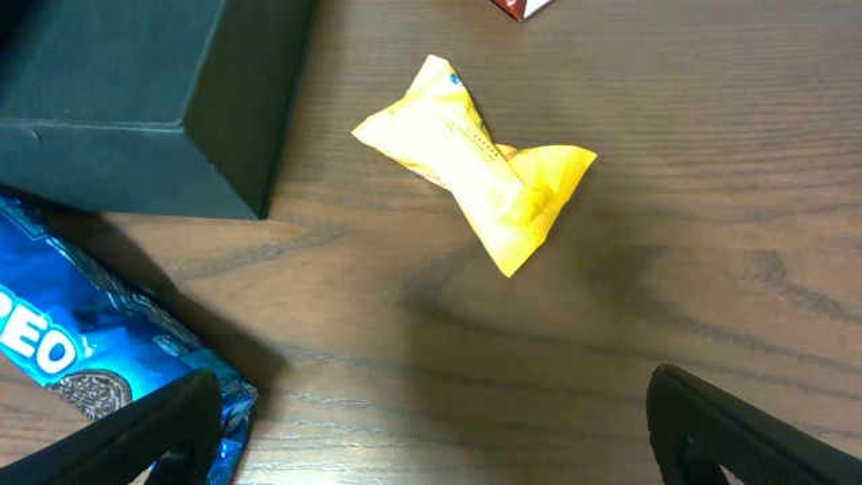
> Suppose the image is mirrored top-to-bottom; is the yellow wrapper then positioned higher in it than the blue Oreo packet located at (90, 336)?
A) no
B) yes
A
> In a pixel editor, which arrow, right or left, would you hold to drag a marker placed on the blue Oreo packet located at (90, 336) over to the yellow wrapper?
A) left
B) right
B
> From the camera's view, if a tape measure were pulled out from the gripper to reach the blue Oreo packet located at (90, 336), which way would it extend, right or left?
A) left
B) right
A
